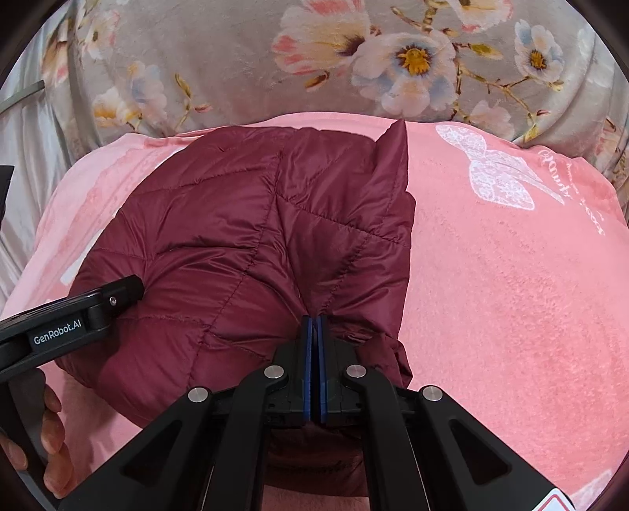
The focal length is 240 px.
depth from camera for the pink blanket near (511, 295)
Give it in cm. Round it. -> 15
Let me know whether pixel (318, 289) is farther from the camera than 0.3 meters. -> No
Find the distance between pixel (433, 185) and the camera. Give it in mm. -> 256
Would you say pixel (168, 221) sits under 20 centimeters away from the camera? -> Yes
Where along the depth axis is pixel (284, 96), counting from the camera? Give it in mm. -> 392
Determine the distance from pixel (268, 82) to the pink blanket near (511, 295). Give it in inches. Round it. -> 19
